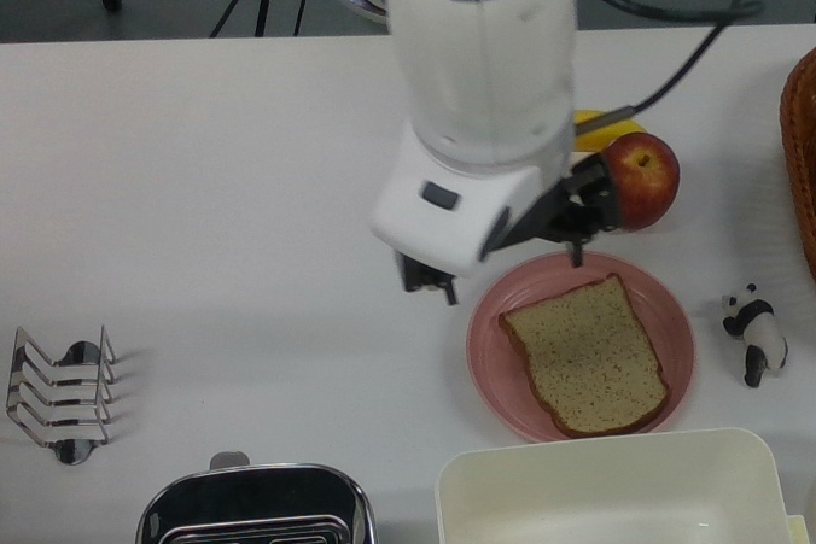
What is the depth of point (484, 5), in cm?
45.0
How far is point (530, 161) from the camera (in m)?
0.560
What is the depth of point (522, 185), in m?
0.566
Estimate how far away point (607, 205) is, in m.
0.695
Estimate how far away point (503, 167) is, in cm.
55.7
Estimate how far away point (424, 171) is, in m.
0.568
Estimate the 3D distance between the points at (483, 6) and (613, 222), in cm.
28.3
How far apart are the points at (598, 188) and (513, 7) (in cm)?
23.1
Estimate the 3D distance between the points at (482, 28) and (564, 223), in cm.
25.6
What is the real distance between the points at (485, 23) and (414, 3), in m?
0.032
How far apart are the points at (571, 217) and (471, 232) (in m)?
0.185
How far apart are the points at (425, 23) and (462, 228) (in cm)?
12.1
